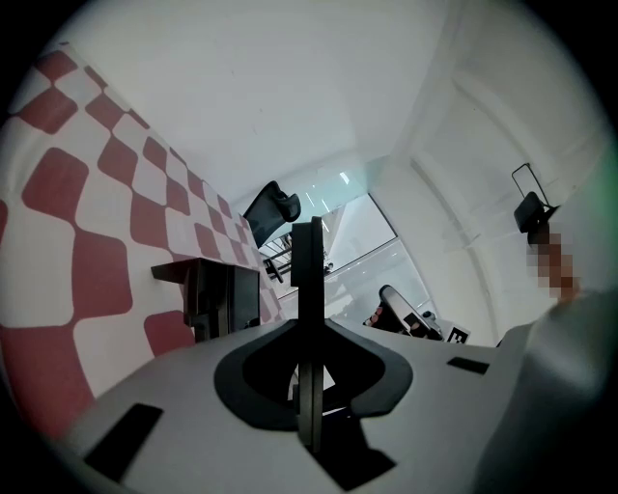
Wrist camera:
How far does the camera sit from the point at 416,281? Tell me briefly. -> From the viewpoint of this photo, the point at 416,281 is 1935 millimetres away.
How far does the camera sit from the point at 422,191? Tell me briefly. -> From the viewpoint of this photo, the point at 422,191 is 1905 millimetres away.
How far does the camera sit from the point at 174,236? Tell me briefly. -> From the viewpoint of this photo, the point at 174,236 is 183 millimetres away.
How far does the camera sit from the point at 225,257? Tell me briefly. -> From the viewpoint of this photo, the point at 225,257 is 322 millimetres away.
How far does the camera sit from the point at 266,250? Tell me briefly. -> From the viewpoint of this photo, the point at 266,250 is 3158 millimetres away.
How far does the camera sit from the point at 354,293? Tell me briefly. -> From the viewpoint of this photo, the point at 354,293 is 2069 millimetres away.
